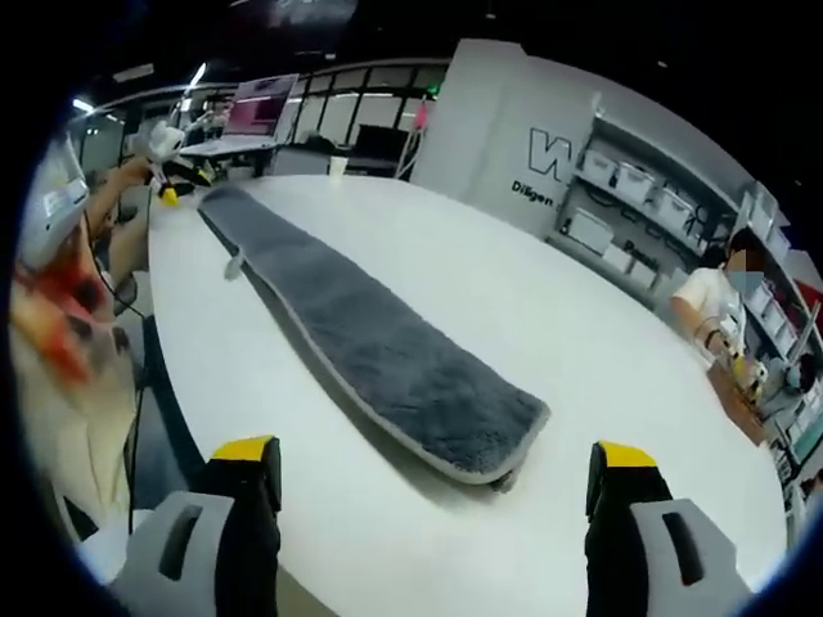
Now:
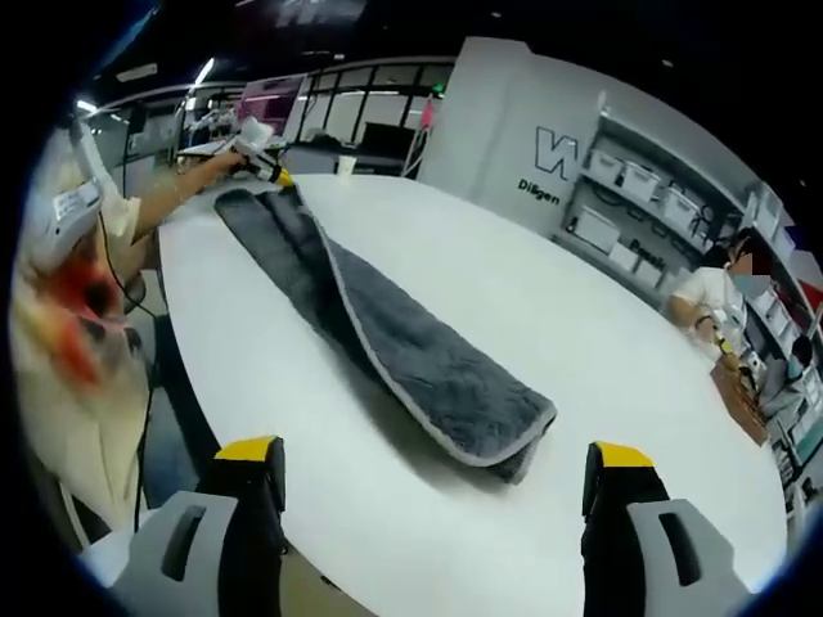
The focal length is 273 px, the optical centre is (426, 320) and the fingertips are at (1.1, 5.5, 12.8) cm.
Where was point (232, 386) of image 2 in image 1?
[214, 389]
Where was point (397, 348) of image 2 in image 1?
[383, 352]
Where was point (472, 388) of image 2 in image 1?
[462, 393]
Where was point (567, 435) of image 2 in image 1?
[566, 437]
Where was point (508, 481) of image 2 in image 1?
[498, 488]
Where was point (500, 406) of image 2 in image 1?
[493, 410]
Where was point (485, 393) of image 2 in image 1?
[476, 397]
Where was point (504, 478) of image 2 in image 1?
[496, 485]
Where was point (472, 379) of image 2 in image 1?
[462, 384]
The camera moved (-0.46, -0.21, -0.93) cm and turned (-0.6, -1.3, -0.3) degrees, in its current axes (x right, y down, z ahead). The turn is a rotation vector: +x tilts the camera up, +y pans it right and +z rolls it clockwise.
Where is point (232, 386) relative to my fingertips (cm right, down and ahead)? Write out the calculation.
Same point in image 1: (214, 389)
Lens distortion: too large to triangulate
Depth: about 17.1 cm
Right of the camera: about -15.3 cm
Down from the camera: about 5.2 cm
From the fingertips = (right, down, depth) - fingertips = (-15.3, 5.2, 17.1) - (1.1, 5.5, 12.8) = (-16.4, -0.3, 4.3) cm
Between the fingers? no
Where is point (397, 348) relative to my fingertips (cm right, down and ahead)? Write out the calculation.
Same point in image 1: (383, 352)
Lens distortion: small
With the camera's turn undone = (383, 352) rotated by (0.6, 1.3, 0.3) degrees = (389, 349)
Shift in x = 389 - 397 = -8 px, too small to triangulate
Depth: about 24.2 cm
Right of the camera = (x - centre x) * depth / focal length = (397 - 426) * 24.2 / 273 = -2.6 cm
Down from the camera = (y - centre y) * depth / focal length = (348 - 320) * 24.2 / 273 = 2.5 cm
From the fingertips = (right, down, depth) - fingertips = (-2.6, 2.5, 24.2) - (1.1, 5.5, 12.8) = (-3.7, -3.0, 11.4) cm
Between the fingers? no
